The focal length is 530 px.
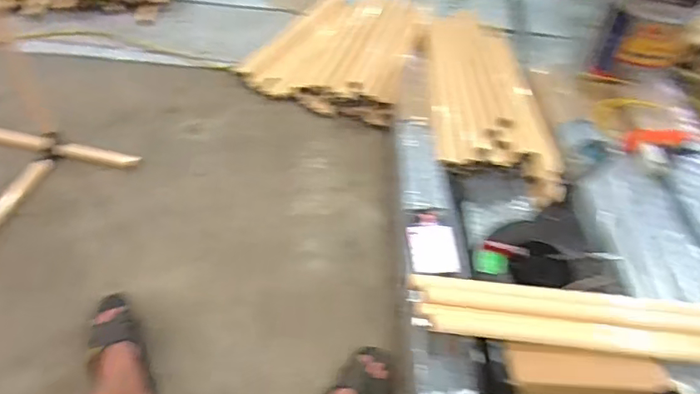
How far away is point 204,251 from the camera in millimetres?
1204

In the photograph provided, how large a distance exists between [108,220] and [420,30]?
43.46 inches

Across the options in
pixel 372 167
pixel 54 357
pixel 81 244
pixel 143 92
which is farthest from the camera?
pixel 143 92

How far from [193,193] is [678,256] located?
3.653ft

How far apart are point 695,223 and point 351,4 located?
4.190ft

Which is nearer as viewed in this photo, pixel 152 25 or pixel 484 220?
pixel 484 220

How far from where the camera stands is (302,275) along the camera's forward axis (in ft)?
3.823

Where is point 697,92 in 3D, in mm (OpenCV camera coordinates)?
(1071, -324, 1667)

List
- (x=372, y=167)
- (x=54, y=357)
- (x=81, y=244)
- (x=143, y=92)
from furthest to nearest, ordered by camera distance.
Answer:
(x=143, y=92) > (x=372, y=167) > (x=81, y=244) > (x=54, y=357)

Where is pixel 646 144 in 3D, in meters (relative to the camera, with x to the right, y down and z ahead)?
(0.736, -0.131, 1.342)

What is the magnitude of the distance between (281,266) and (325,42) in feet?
2.839

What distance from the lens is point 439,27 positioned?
173.1cm

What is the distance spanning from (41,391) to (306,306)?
20.11 inches

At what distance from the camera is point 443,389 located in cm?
88.9

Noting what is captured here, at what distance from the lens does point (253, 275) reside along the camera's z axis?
1.158 m

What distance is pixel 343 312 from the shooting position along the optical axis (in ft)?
3.674

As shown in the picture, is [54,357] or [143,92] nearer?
[54,357]

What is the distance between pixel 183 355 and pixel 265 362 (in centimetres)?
15.6

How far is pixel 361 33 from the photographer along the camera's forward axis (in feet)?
5.763

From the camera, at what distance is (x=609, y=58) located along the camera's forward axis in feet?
5.432

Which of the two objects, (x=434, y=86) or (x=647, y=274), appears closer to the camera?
(x=647, y=274)

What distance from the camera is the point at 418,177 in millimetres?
1205

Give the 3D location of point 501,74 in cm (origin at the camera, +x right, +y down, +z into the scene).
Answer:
(43.1, -34.9, 152.4)
